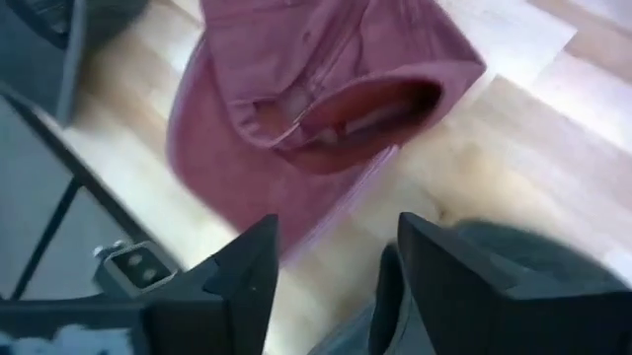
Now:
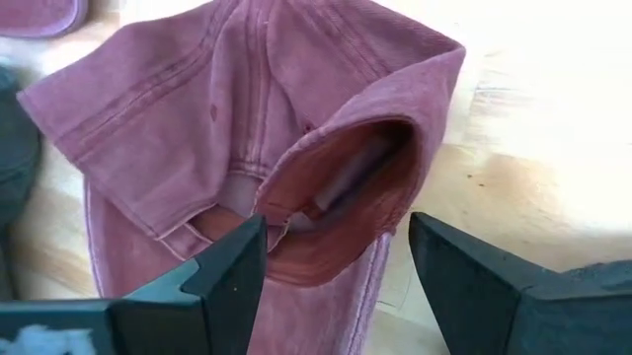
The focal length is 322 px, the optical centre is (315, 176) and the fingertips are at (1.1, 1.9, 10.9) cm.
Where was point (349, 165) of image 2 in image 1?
[380, 109]
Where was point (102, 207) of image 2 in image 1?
[202, 63]
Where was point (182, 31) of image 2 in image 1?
out of view
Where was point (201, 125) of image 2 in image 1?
[294, 41]
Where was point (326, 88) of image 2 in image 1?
[390, 53]
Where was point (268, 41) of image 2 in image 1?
[369, 4]
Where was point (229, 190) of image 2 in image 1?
[288, 95]
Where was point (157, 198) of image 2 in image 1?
[243, 75]
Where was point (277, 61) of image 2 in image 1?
[368, 22]
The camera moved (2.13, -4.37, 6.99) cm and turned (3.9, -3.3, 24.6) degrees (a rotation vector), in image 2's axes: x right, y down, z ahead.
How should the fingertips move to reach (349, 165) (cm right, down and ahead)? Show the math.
Same point in image 1: (380, 109)
Lens distortion: small
With the camera's turn undone = (380, 109) rotated by (-3.9, 3.3, -24.6) degrees = (369, 106)
Parallax in y = 106 − 165 = -59 px
Pixels from centre = 106 − 176 = -70 px
Depth = (focal length × move down − pixels from centre × move ahead) / parallax = (322 × (-4.37) − (-70) × 6.99) / (-59) = (-1407.14 − (-489.3)) / (-59) = -917.84 / (-59) = 15.6 cm
Right of the camera = (x − centre x) × depth / focal length = (349 − 315) × 15.6 / 322 = 1.6 cm
Down from the camera = (y − centre y) × depth / focal length = (165 − 176) × 15.6 / 322 = -0.5 cm
Offset = (right, down, depth) − fingertips = (1.6, -0.5, 15.6) − (1.1, 1.9, 10.9) = (0.5, -2.4, 4.7) cm
Between the fingers? no
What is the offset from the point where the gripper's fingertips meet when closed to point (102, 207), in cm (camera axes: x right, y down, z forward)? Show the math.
Same point in image 1: (202, 63)
Lens distortion: small
With the camera's turn undone = (202, 63) rotated by (-3.9, 3.3, -24.6) degrees = (193, 139)
Parallax in x = 193 − 102 = 91 px
Pixels from centre = 193 − 315 = -122 px
Depth = (focal length × move right − pixels from centre × move ahead) / parallax = (322 × 2.13 − (-122) × 6.99) / 91 = (685.86 − (-852.78)) / 91 = 1538.64 / 91 = 16.9 cm
Right of the camera = (x − centre x) × depth / focal length = (102 − 315) × 16.9 / 322 = -11.2 cm
Down from the camera = (y − centre y) × depth / focal length = (207 − 176) × 16.9 / 322 = 1.6 cm
Offset = (right, down, depth) − fingertips = (-11.2, 1.6, 16.9) − (1.1, 1.9, 10.9) = (-12.3, -0.3, 6.0) cm
Between the fingers? no
